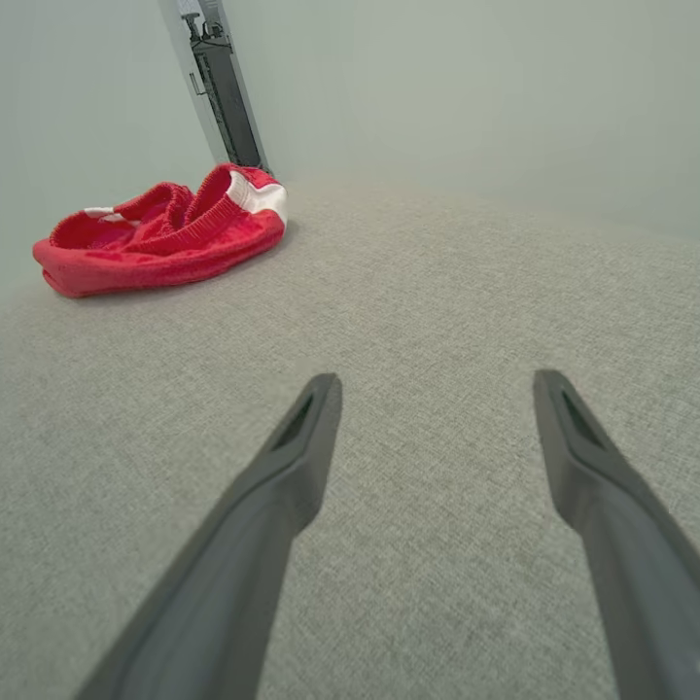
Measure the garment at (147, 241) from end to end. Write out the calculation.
Real size ≈ 19.1 cm
Edges: (43, 273), (285, 199)
Size in the image = √((285 - 43)² + (273 - 199)²) = 253 px
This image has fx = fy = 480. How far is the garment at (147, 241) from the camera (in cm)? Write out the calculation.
Distance = focal length · real size / size in the image = 480 · 19.1 / 253 = 36.2 cm
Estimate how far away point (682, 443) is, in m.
0.178
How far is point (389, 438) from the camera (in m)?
0.201
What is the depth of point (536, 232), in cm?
35.5
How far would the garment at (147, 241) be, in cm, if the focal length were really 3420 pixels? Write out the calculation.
Distance = focal length · real size / size in the image = 3420 · 19.1 / 253 = 258.2 cm
